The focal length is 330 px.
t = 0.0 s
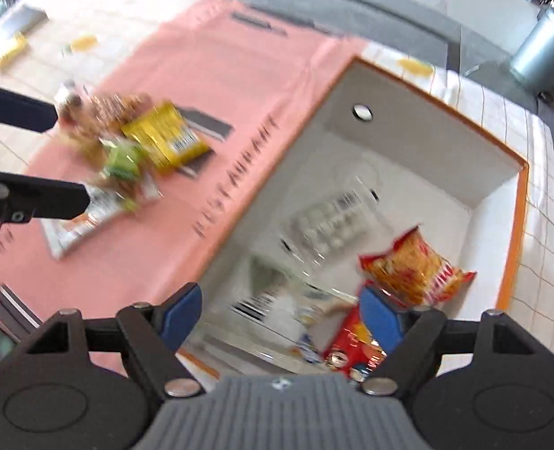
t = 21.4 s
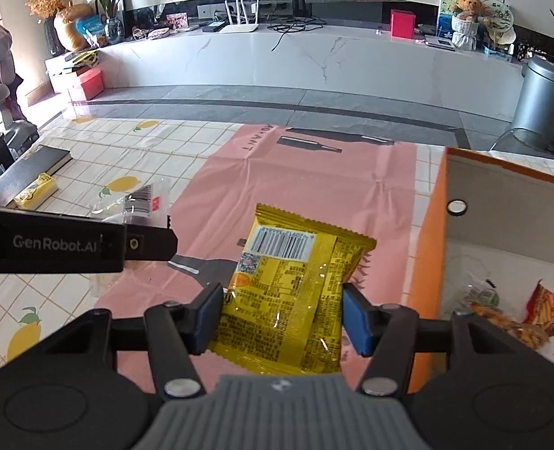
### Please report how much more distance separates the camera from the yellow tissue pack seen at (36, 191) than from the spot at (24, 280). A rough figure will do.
My estimate is 0.10 metres.

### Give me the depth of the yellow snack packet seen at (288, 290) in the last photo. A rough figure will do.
Roughly 0.14 metres.

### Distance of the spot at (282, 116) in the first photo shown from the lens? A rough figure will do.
It's 0.38 metres away.

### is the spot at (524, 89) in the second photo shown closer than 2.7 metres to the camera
yep

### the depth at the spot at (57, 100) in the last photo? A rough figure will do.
2.03 metres or so.

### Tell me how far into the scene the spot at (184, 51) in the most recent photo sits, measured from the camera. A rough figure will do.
1.66 metres or so.

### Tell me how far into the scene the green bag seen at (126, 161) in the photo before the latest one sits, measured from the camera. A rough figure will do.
About 0.30 metres.

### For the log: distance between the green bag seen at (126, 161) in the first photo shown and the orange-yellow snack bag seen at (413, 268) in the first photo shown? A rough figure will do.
Roughly 0.28 metres in a straight line.

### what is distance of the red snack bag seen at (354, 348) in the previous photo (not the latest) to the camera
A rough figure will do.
Its depth is about 0.27 metres.

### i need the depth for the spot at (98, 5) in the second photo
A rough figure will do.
The depth is 1.72 metres.

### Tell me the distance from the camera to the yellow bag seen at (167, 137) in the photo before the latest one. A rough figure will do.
About 0.35 metres.

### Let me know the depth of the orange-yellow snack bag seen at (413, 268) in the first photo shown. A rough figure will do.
0.28 metres or so.

